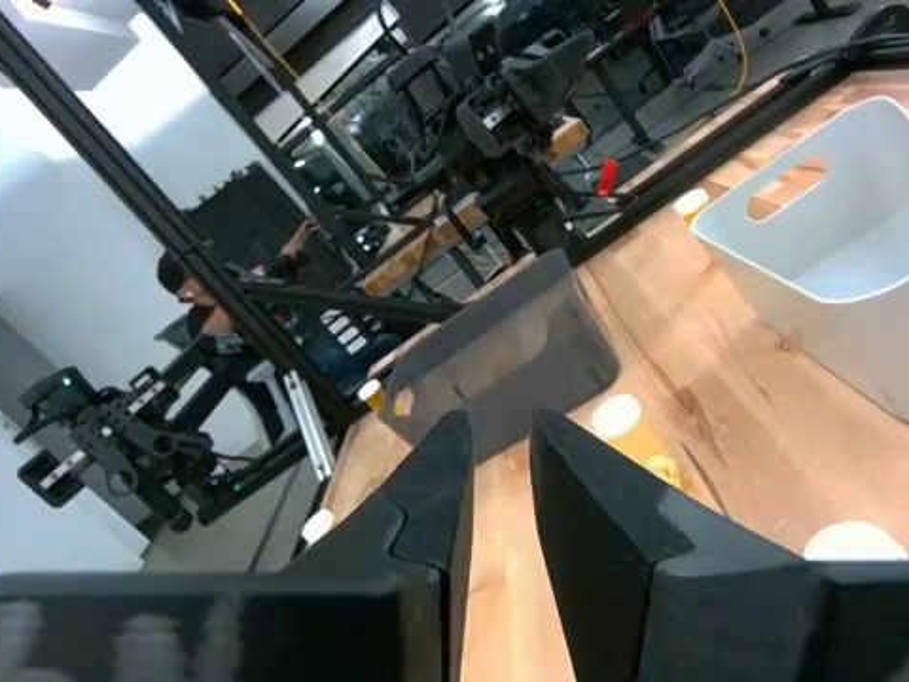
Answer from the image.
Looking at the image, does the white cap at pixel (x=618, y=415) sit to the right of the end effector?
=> yes
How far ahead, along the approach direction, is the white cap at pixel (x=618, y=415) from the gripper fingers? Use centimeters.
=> 19 cm along the approach axis.
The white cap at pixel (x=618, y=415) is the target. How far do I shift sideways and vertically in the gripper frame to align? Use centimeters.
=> Shift 7 cm to the right and 10 cm down.
